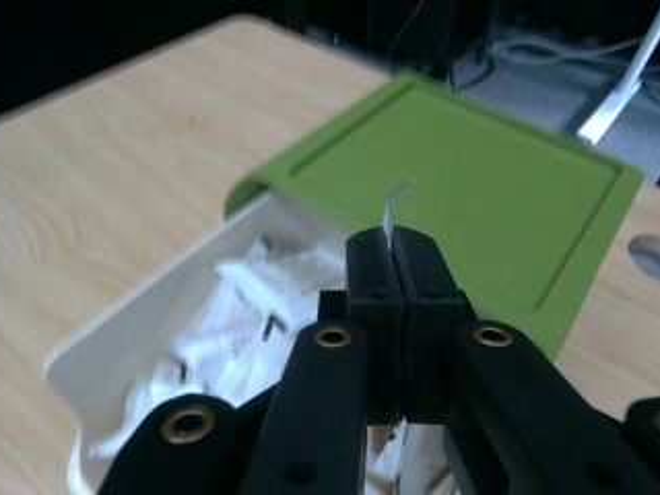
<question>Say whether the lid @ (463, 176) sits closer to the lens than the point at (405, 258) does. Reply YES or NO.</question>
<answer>NO</answer>
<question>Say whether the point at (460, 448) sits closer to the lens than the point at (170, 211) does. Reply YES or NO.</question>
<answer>YES</answer>
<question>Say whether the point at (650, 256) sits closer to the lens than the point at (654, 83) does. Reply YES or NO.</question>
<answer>YES</answer>
